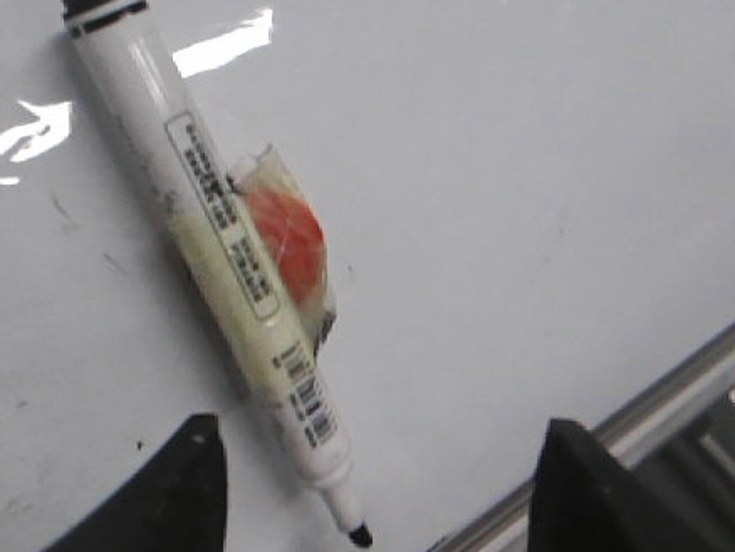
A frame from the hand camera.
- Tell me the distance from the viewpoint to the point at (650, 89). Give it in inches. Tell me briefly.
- Somewhere near 9.1 inches.
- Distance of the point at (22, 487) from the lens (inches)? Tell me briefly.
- 6.6 inches, roughly.
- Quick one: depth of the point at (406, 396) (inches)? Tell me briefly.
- About 8.3 inches from the camera.
